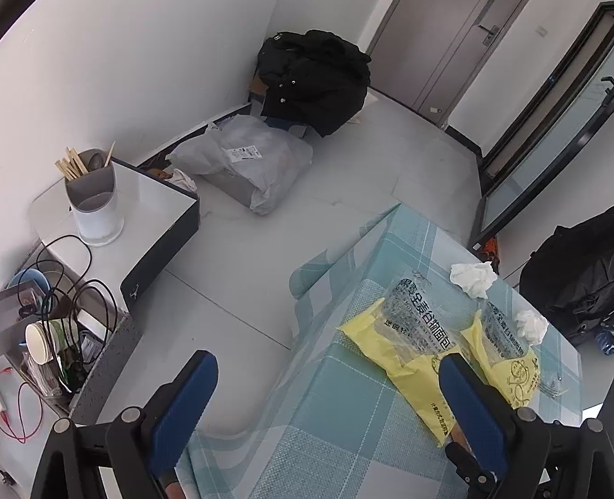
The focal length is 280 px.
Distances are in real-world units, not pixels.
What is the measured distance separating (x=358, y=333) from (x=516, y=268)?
3.162 feet

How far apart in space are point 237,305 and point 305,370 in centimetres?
45.2

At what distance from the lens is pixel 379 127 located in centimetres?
152.2

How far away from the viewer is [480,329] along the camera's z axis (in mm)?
225

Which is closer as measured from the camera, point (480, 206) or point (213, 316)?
point (213, 316)

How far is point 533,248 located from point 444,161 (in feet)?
3.264

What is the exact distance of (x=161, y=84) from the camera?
23.81 inches

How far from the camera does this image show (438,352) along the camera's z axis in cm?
20.8

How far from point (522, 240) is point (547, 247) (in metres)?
0.346

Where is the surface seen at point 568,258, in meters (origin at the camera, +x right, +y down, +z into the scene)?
(0.602, -0.001, 0.445)

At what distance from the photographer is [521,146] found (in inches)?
50.27

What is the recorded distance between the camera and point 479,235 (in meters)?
1.014

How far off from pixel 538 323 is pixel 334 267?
0.309 metres

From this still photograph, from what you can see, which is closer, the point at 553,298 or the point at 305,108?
the point at 553,298

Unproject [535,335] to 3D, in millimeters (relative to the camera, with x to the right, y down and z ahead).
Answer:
(276, 97, 247)

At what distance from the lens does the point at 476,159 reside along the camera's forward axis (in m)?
1.904

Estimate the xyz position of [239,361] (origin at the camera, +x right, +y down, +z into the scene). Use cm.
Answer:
(-15.0, 23.8, 56.1)

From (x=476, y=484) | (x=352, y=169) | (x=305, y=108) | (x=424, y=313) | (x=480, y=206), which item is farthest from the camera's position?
(x=480, y=206)

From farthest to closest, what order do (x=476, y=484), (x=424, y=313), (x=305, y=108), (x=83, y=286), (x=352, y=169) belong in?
1. (x=352, y=169)
2. (x=305, y=108)
3. (x=83, y=286)
4. (x=424, y=313)
5. (x=476, y=484)

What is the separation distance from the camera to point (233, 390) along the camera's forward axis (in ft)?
1.703

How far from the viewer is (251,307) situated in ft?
2.120

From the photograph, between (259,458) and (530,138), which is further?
(530,138)

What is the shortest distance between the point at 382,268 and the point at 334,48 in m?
0.899
